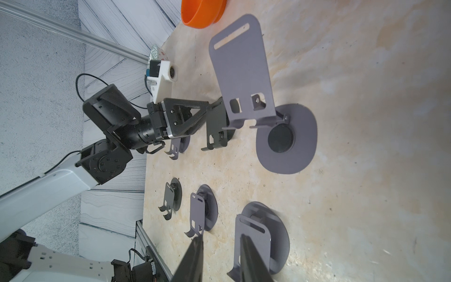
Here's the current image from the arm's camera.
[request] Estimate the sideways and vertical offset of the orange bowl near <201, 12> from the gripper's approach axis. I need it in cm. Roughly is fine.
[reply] left: 4 cm, up: 17 cm
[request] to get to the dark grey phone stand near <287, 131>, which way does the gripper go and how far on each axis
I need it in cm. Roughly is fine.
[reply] right: 8 cm, up: 2 cm, forward: 12 cm
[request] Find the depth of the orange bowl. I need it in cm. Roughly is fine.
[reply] about 28 cm
